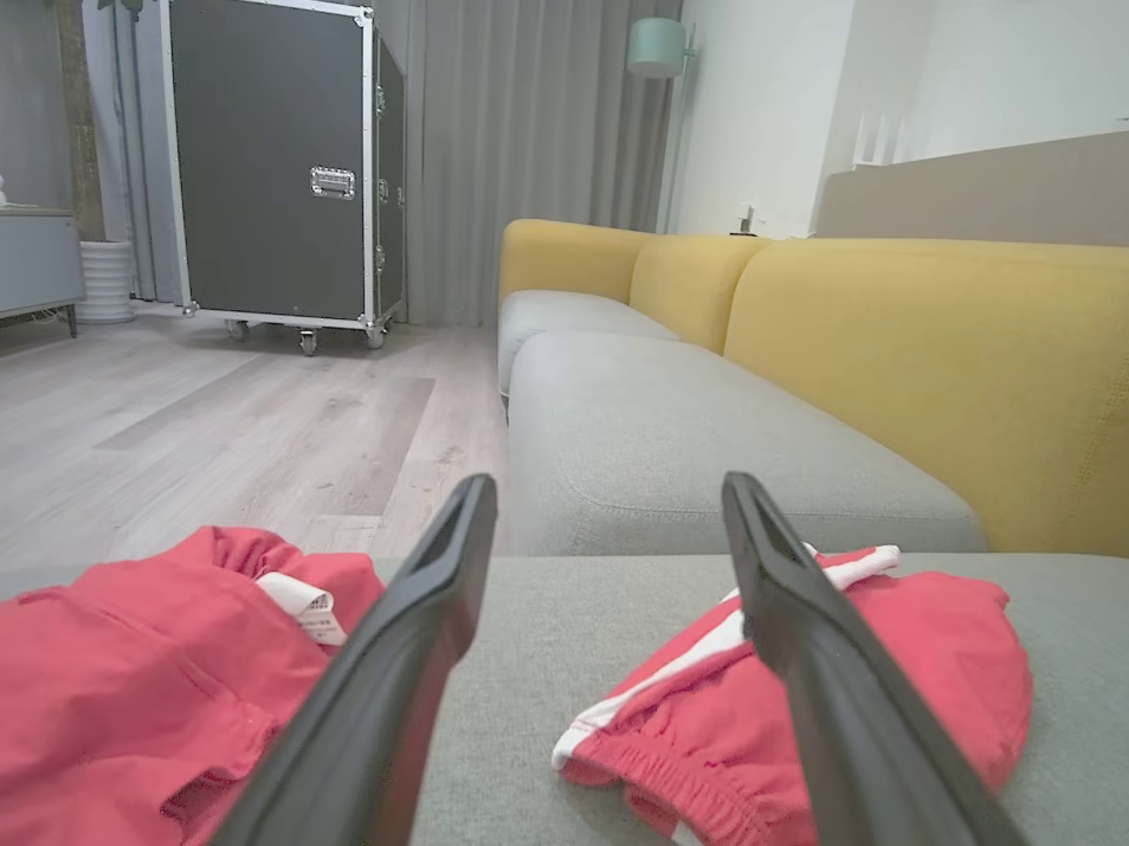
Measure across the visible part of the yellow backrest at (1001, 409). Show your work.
True size: about 43.1 cm
Endpoints: (988, 538), (1020, 243)
Size in the image = sqrt((1020 - 988)^2 + (538 - 243)^2) = 297 px
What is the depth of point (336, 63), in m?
2.052
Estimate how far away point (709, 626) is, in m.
0.323
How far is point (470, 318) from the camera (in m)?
3.507
